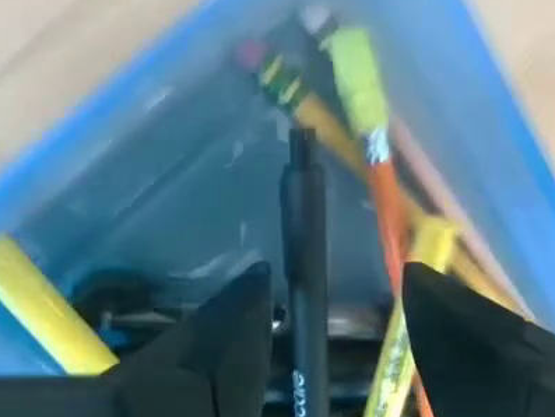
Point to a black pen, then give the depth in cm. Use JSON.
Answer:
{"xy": [306, 241], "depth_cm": 11.7}

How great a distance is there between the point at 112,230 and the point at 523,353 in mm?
96

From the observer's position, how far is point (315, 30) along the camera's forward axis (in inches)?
4.71

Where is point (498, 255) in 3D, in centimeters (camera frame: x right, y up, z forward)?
(7.7, -1.6, 15.7)

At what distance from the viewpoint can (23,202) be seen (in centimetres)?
11.0

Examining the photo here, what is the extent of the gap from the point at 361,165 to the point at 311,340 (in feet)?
0.165

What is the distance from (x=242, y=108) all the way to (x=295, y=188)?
0.083 feet

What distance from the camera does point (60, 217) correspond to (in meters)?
0.114

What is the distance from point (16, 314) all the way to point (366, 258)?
0.095m

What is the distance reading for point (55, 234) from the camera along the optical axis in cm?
11.4

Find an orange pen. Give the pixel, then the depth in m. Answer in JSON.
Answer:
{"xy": [390, 227], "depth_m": 0.125}

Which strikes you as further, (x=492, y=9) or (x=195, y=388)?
(x=492, y=9)

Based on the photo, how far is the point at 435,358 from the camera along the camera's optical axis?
0.087m

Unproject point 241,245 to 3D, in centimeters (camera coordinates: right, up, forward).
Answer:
(-1.0, -1.1, 13.0)

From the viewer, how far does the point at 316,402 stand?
0.121m

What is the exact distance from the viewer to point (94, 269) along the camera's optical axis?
4.71 inches

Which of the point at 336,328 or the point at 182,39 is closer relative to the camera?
the point at 182,39

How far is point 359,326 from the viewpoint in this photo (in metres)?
0.141

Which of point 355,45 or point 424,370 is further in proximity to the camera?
point 355,45
